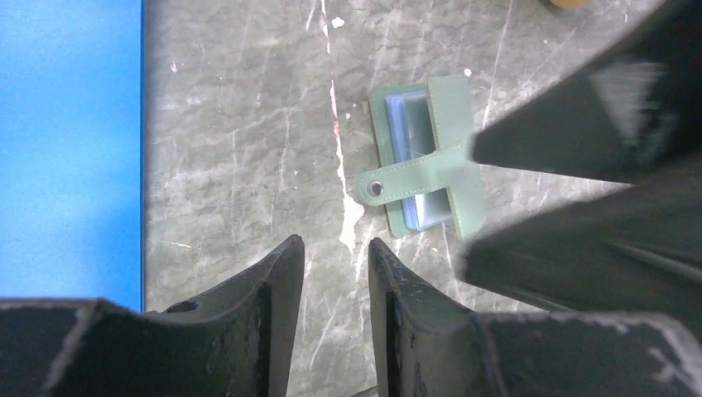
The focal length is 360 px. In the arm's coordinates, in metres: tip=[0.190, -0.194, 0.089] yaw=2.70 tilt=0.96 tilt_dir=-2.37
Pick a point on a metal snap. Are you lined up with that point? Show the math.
Metal snap: at (373, 186)
Going straight down, the gripper lands at: (280, 226)
Gap right in the picture ≈ 0.052 m
Gap up in the picture ≈ 0.027 m
Picture right, in the arm's axes = (cos(yaw), sin(yaw)) = (cos(2.70), sin(2.70)) = (-0.904, 0.427)
Picture up, in the arm's axes = (-sin(yaw), cos(yaw)) = (-0.427, -0.904)
Move = gap right × picture right + gap up × picture up = 0.052 × (-0.904, 0.427) + 0.027 × (-0.427, -0.904) = (-0.059, -0.002) m
Target = tip + move = (0.190, -0.194) + (-0.059, -0.002) = (0.131, -0.196) m
Length of the move = √((-0.059)² + (-0.002)²) = 0.059 m
Lined up (within 0.02 m)? 0.059 ≥ 0.02, so no
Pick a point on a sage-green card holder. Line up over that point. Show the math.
Sage-green card holder: at (442, 169)
Going straight down, the gripper lands at: (280, 226)
Gap right in the picture ≈ 0.084 m
Gap up in the picture ≈ 0.036 m
Picture right, in the arm's axes = (cos(yaw), sin(yaw)) = (cos(2.70), sin(2.70)) = (-0.904, 0.427)
Picture up, in the arm's axes = (-sin(yaw), cos(yaw)) = (-0.427, -0.904)
Move = gap right × picture right + gap up × picture up = 0.084 × (-0.904, 0.427) + 0.036 × (-0.427, -0.904) = (-0.091, 0.003) m
Target = tip + move = (0.190, -0.194) + (-0.091, 0.003) = (0.099, -0.191) m
Length of the move = √((-0.091)² + 0.003²) = 0.091 m
Lined up already (within 0.02 m)? 0.091 ≥ 0.02, so no
